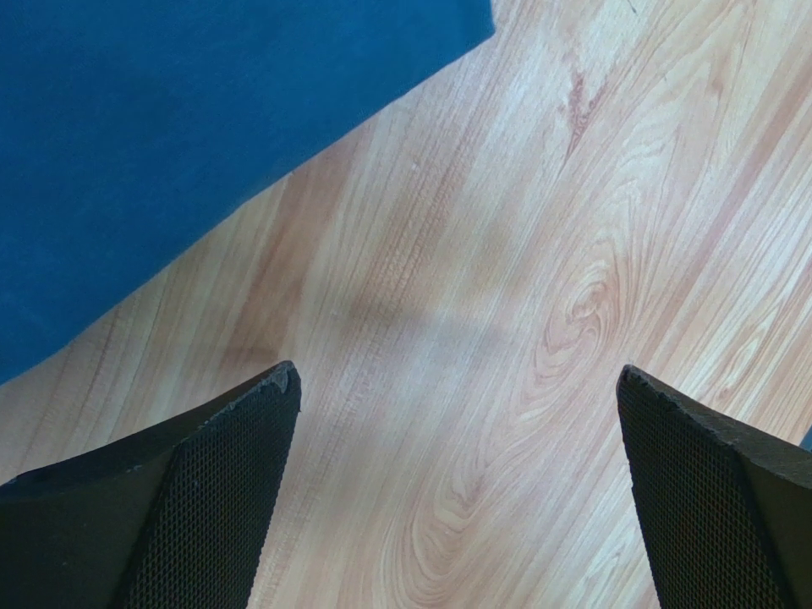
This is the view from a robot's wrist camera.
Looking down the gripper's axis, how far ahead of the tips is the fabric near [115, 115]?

0.030m

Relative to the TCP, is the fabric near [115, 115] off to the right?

no

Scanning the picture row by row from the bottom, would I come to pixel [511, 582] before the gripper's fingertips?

yes

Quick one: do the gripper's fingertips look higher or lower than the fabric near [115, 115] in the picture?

lower

